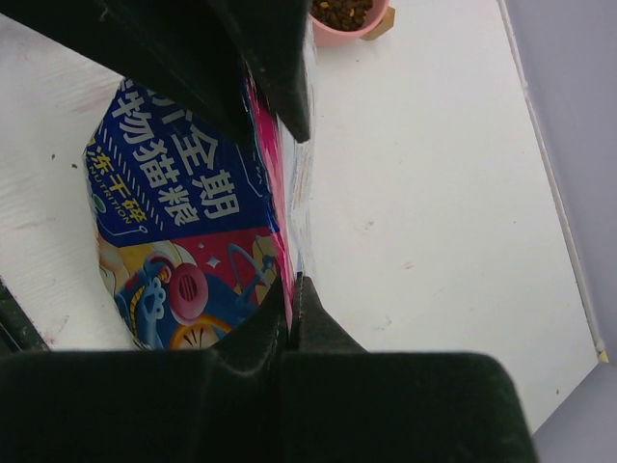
How far must you still advance to be level with the pink bowl at (x=374, y=23)? Use a full sentence. Answer: The forward offset of the pink bowl at (x=374, y=23) from the gripper's fingertips along the tool axis is 14.0 in.
Tell me how much farther the gripper must advance to line up with the bag at (x=183, y=212). Use a full sentence. Answer: Counting only the direction the gripper points, the bag at (x=183, y=212) is ahead of the jaw tips by 1.7 in.
Would the gripper have to move left or right to meet the bag at (x=183, y=212)? Use a full sentence. Answer: To grasp the bag at (x=183, y=212), the jaws have to slide left.
Test item: indicate whether the pink bowl at (x=374, y=23) is located left or right of the gripper. Use a full sentence. Answer: To grasp the pink bowl at (x=374, y=23), the jaws have to slide right.
